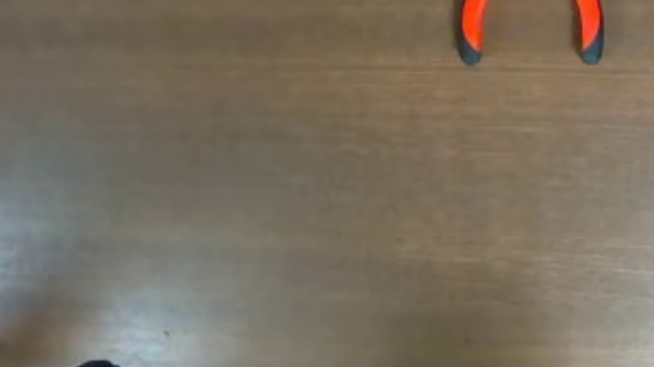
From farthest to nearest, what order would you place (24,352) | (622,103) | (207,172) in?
1. (24,352)
2. (207,172)
3. (622,103)

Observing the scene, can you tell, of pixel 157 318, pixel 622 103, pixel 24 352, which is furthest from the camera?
pixel 24 352

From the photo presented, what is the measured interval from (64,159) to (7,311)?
114 millimetres

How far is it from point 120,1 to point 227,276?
0.573ft

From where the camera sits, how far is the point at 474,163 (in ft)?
1.253

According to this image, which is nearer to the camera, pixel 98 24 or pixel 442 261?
pixel 442 261

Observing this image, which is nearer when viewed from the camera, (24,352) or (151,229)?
(151,229)

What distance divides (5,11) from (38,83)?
47 mm

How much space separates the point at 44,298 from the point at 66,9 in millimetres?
185

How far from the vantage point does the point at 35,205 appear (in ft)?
1.589

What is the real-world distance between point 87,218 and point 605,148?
0.317 metres

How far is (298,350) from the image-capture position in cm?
44.3

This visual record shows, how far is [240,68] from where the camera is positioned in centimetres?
41.8

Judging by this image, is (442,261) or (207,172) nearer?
(442,261)

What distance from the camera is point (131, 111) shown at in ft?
1.469

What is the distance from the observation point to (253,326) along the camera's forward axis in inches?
17.72

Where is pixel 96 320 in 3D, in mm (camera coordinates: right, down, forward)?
(-142, 86, 487)

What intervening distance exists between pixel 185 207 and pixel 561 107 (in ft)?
0.759

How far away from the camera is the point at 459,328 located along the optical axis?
40.5 centimetres

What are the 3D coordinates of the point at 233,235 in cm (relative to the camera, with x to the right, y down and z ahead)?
(-5.3, 3.0, 44.2)

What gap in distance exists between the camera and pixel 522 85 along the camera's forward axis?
364mm

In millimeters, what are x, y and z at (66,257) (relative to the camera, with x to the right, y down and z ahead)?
(-160, 45, 485)

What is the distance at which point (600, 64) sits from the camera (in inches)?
13.69
